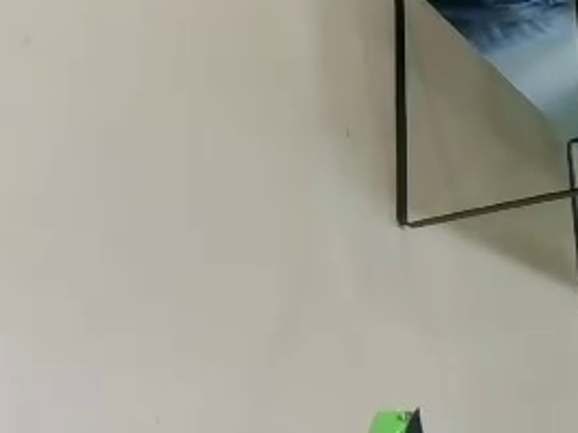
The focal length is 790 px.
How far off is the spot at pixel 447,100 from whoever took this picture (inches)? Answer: 25.9
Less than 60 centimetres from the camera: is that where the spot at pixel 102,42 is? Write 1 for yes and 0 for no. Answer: 1
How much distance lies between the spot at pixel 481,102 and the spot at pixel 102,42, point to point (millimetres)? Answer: 442
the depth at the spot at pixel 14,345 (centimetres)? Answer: 31.0
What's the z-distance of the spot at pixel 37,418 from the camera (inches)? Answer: 12.2
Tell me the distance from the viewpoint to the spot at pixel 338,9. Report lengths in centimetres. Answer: 54.7
